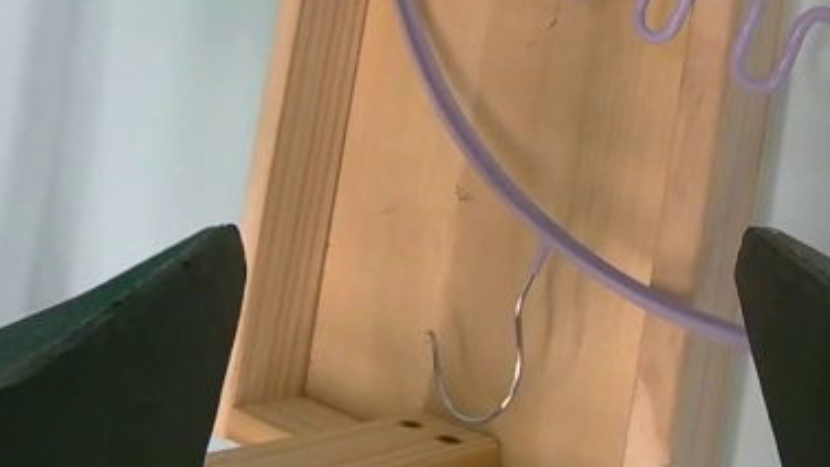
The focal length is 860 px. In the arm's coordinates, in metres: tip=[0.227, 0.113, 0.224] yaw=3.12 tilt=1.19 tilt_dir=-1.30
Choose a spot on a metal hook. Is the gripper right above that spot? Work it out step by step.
Metal hook: pixel (470, 419)
Going straight down, the gripper lands at: (826, 277)
Gap right in the picture ~ -0.160 m
Gap up in the picture ~ -0.059 m
Picture right, in the arm's axes = (cos(yaw), sin(yaw)) = (cos(3.12), sin(3.12)) = (-1.000, 0.022)
Picture up, in the arm's axes = (-sin(yaw), cos(yaw)) = (-0.022, -1.000)
Move = gap right * picture right + gap up * picture up = -0.160 * (-1.000, 0.022) + (-0.059) * (-0.022, -1.000) = (0.161, 0.055) m
Target = tip + move = (0.227, 0.113) + (0.161, 0.055) = (0.388, 0.168) m
Length of the move = sqrt(0.161**2 + 0.055**2) = 0.170 m
Lined up (within 0.02 m)? 0.170 >= 0.02, so no
